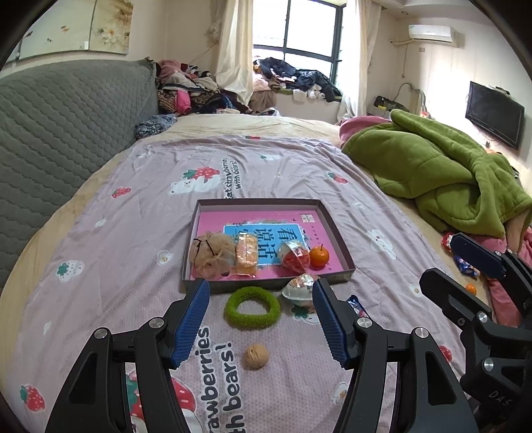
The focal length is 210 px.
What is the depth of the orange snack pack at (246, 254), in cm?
35.6
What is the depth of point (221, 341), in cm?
25.5
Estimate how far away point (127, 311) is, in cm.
25.5
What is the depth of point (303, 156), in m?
0.760
